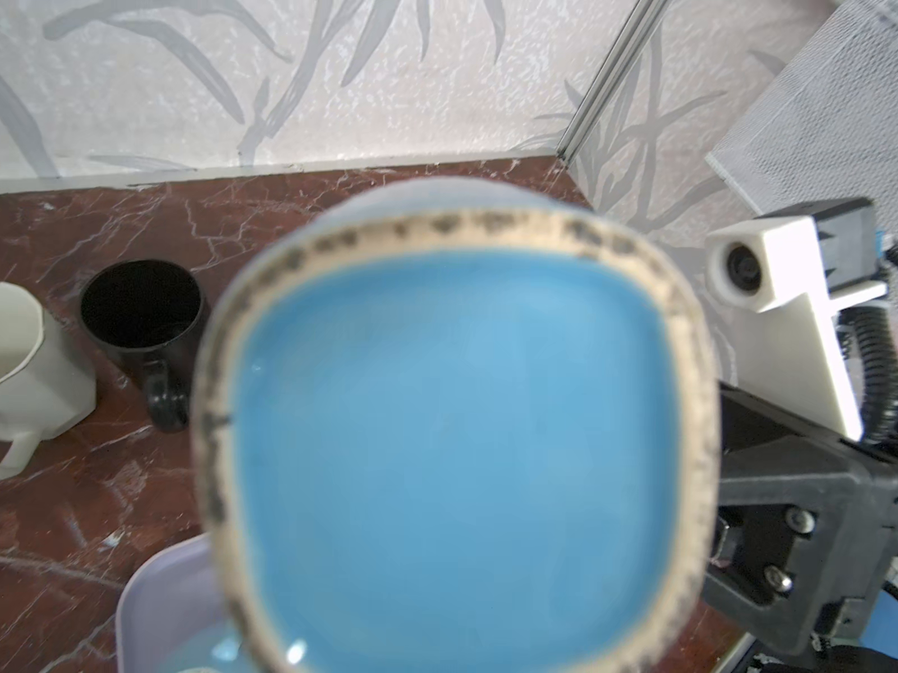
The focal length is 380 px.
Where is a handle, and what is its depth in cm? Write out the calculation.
Position in the image: (164, 393)
Edges: (155, 359), (176, 431)
Size in pixels = sqrt((176 - 155)^2 + (431 - 359)^2) = 75 px
Physical size: about 5.5 cm
Depth = focal length * physical size / size in pixels = 380 * 5.5 / 75 = 27.9 cm
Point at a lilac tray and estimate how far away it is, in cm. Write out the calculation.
Position in the image: (172, 601)
Edges: (138, 570), (188, 638)
Size in pixels = sqrt((188 - 138)^2 + (638 - 570)^2) = 84 px
Physical size: about 6.1 cm
Depth = focal length * physical size / size in pixels = 380 * 6.1 / 84 = 27.6 cm
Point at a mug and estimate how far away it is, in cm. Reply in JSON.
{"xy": [7, 379], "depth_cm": 23.3}
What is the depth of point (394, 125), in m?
0.586
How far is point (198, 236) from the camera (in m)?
0.435
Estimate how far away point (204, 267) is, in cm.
42.1
